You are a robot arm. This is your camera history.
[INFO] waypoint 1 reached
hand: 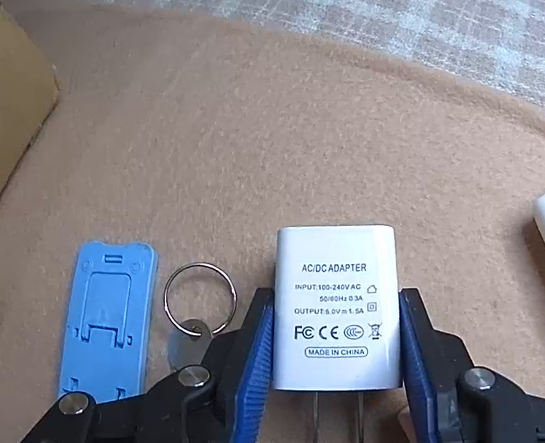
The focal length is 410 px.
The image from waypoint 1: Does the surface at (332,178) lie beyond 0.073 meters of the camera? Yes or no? yes
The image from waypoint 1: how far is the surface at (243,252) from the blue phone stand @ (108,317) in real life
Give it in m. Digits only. 0.057
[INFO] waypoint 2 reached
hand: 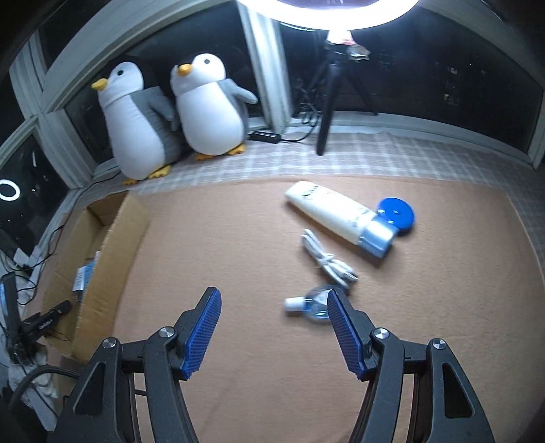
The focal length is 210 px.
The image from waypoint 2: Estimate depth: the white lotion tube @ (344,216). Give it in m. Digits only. 0.217
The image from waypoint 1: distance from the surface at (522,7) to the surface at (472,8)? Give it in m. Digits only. 0.030
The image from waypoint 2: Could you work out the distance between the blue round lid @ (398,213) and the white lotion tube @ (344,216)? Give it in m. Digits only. 0.077
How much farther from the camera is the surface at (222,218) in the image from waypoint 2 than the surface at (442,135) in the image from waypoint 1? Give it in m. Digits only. 0.138
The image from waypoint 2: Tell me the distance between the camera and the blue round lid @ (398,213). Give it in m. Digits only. 0.222
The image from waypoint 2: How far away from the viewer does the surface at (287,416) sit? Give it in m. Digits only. 0.136
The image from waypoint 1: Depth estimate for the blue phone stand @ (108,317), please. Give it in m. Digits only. 0.141
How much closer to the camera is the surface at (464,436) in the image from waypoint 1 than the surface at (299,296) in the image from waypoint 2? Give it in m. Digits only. 0.144
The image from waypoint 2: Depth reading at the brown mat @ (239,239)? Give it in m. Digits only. 0.259
